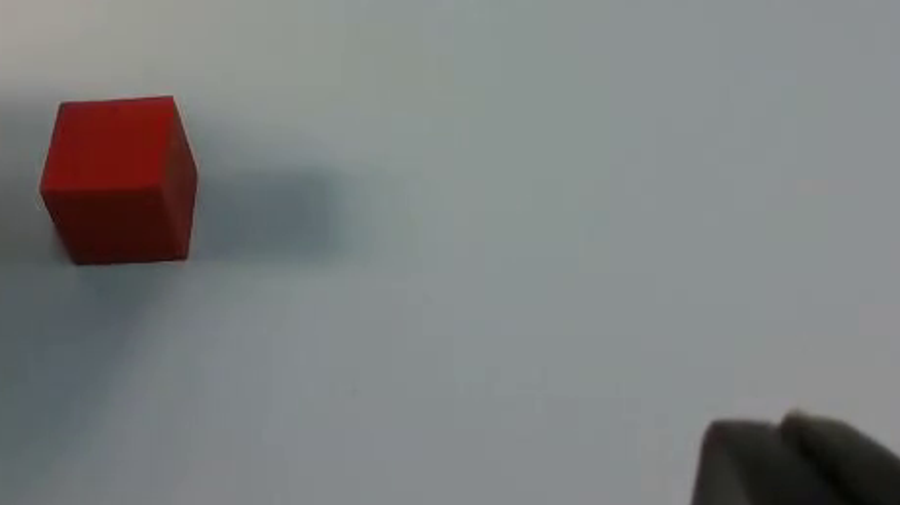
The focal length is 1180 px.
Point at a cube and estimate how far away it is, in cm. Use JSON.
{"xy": [119, 180], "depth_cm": 46.3}
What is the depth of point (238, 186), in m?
0.526
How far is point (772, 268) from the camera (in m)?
0.463
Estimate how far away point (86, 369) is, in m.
0.474
